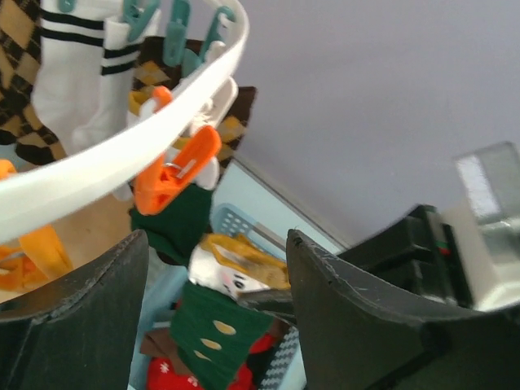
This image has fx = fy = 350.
In a Cartesian frame with y pointing up over the image, would subtracting the y of the held sock near (220, 333) from the y of the orange clip near (177, 170) give a negative or positive number?
a: positive
b: negative

a

Of the orange clip near (177, 170) and the held sock near (220, 333), is the held sock near (220, 333) the one that isn't nearer the camera?
a: yes
b: no

a

